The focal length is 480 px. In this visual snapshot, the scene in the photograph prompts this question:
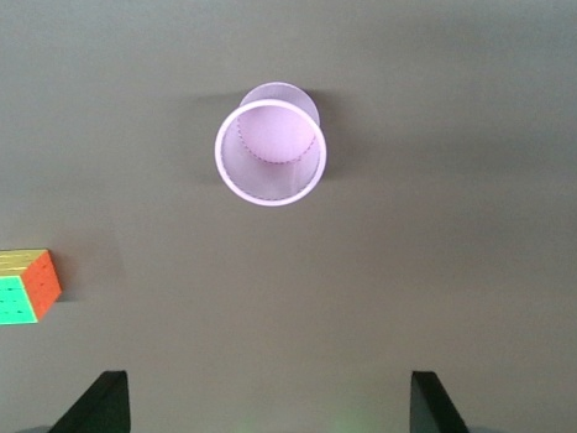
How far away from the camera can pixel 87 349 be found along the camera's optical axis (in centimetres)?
60.7

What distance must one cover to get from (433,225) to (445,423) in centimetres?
41.9

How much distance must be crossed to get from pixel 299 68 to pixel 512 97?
208mm

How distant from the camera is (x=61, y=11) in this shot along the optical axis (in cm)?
44.3

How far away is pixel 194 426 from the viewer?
655 millimetres

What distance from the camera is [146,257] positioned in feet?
1.80

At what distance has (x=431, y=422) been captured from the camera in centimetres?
12.2

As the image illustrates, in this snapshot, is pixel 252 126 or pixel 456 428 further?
pixel 252 126

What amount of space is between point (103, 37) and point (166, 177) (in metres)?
0.14

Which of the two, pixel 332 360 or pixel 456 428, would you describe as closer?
pixel 456 428

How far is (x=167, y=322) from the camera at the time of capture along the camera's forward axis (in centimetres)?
58.3

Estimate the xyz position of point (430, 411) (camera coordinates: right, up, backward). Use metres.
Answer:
(0.037, -0.051, -0.123)

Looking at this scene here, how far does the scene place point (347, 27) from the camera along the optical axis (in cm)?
43.9

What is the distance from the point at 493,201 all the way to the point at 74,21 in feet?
1.48

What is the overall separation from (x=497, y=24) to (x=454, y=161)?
133mm

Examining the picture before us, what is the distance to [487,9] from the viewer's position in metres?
0.43

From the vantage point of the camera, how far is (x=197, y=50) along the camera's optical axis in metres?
0.45

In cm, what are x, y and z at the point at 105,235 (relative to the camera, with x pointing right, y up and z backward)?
(-20.4, -2.1, -53.7)

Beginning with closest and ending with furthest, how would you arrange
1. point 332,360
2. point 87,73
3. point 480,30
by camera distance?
point 480,30, point 87,73, point 332,360

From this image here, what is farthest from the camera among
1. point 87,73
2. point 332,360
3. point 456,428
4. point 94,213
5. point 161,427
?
point 161,427

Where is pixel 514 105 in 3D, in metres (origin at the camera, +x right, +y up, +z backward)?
(0.221, 0.108, -0.461)

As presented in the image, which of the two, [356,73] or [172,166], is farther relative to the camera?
[172,166]

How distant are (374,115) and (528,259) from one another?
0.24 meters
